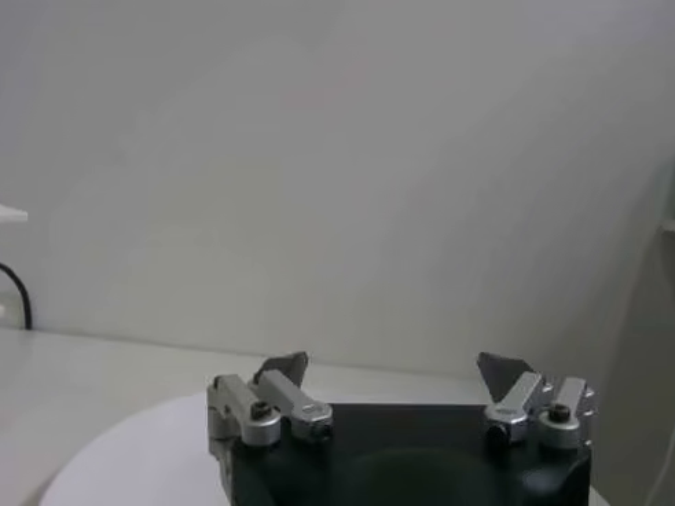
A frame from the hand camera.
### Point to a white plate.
<136, 454>

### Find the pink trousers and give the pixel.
not in view

